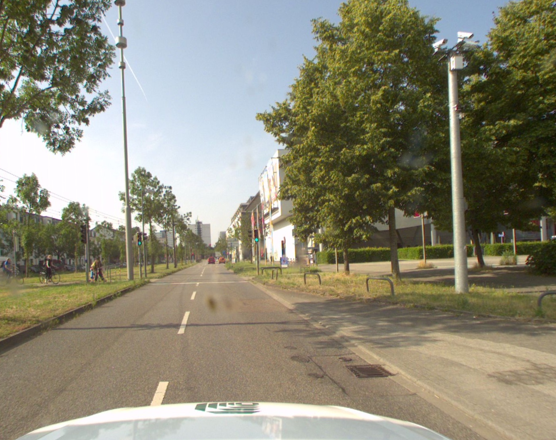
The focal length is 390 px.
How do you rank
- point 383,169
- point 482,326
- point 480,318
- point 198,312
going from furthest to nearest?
point 383,169
point 198,312
point 480,318
point 482,326

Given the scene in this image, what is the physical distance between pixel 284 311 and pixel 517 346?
5.41m

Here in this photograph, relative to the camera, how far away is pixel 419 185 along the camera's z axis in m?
15.0

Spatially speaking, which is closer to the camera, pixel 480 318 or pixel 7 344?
pixel 7 344

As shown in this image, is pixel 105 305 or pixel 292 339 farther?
pixel 105 305

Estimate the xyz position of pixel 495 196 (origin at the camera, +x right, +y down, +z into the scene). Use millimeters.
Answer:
(9002, -892, 18291)

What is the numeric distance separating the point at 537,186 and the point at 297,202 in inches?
386

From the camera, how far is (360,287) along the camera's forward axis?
1412cm

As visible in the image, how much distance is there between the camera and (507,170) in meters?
14.0

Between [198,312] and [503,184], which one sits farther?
[503,184]

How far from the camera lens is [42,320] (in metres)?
7.97

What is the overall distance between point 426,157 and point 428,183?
3.41ft

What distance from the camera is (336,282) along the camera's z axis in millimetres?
16680

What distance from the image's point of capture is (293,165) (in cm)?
1557

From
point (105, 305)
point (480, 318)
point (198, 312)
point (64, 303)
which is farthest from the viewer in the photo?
point (105, 305)

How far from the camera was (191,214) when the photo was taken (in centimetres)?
4825

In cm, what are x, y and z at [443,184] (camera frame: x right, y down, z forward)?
(543, -111, 1433)

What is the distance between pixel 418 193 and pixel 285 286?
6.13 m

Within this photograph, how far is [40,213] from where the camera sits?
111ft

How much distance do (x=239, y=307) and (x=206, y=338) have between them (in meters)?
4.33

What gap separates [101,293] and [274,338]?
31.5 ft

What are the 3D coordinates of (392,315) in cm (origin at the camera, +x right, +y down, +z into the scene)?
(248, 214, 909)

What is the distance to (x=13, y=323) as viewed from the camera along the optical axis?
743cm
